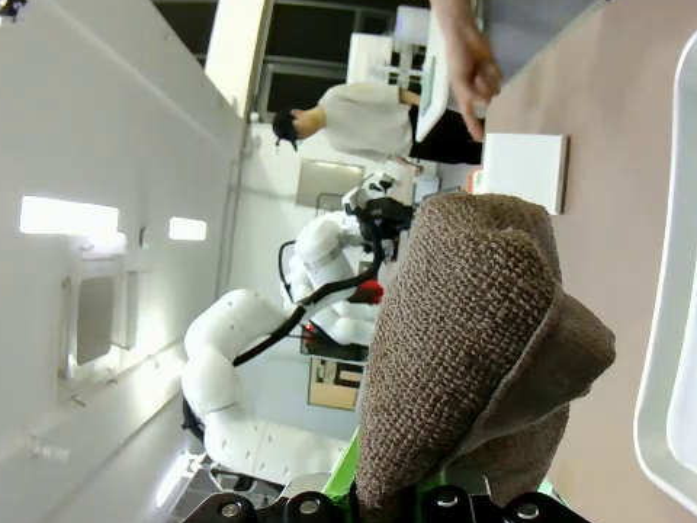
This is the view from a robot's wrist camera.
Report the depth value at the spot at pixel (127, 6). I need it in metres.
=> 2.740 metres
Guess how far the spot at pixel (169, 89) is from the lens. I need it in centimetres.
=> 370.2 centimetres
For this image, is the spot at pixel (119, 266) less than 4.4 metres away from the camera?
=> yes
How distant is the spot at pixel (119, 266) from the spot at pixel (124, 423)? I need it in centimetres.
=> 114.3 centimetres
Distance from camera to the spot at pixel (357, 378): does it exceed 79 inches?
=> yes
